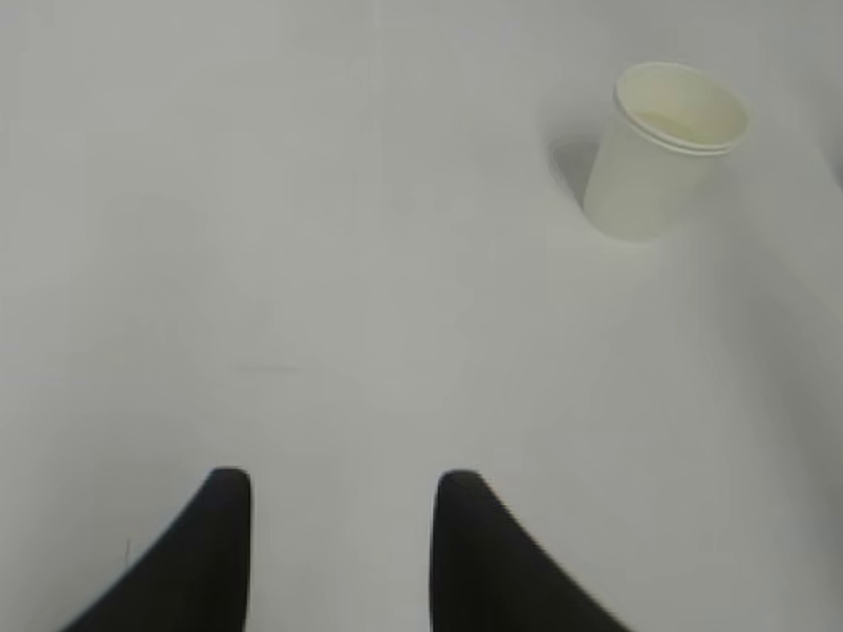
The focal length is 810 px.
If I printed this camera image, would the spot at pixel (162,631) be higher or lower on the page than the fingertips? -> The spot at pixel (162,631) is lower in the camera image.
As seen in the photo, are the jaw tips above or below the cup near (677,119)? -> In the photo, the jaw tips are below the cup near (677,119).
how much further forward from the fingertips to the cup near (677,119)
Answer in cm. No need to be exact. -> 39 cm from the fingertips.
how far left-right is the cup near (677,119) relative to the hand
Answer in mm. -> Should be 196 mm to the right.
